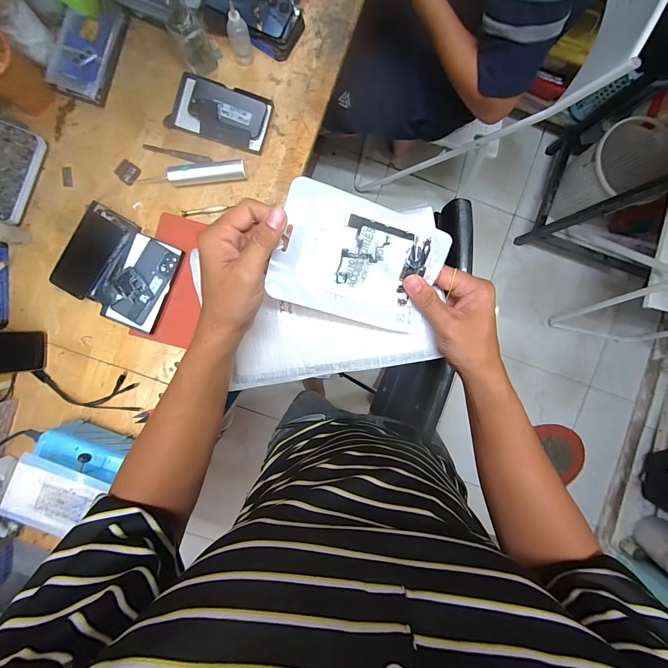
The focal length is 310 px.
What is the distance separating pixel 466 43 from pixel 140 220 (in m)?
0.686

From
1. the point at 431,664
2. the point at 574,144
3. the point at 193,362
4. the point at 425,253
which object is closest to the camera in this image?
the point at 431,664

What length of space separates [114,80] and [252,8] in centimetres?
28.5

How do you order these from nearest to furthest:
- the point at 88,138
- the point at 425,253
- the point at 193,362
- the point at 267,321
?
the point at 193,362 → the point at 425,253 → the point at 267,321 → the point at 88,138

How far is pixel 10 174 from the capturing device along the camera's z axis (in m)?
0.553

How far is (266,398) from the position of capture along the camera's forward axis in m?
1.256

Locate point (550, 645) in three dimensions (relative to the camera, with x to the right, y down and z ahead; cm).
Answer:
(12.2, 17.6, 17.3)

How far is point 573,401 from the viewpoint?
1.350 metres

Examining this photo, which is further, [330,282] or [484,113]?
[484,113]

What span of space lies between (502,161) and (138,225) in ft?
4.336

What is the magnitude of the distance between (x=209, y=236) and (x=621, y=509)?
1.841 m

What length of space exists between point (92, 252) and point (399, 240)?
1.960ft

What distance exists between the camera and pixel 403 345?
12.93 inches

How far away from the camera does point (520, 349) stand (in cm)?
137.2

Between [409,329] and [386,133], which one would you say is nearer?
[409,329]

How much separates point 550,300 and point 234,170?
4.503 ft

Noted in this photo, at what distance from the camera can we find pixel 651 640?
215mm

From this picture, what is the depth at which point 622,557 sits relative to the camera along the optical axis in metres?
1.152

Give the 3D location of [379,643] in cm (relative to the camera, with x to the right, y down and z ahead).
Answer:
(2.4, 16.7, 16.5)

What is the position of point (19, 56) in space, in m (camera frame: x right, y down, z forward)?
(-0.531, -0.467, 0.517)

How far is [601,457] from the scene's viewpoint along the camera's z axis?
131.7 centimetres

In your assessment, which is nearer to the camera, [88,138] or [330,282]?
[330,282]

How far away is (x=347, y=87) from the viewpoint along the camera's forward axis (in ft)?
2.710
